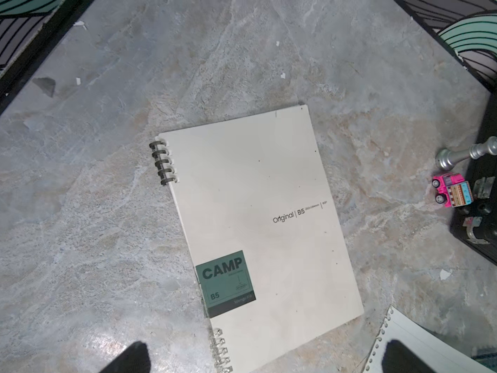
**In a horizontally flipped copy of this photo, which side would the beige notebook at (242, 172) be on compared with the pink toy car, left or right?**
right

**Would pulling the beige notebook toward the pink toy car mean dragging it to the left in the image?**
no

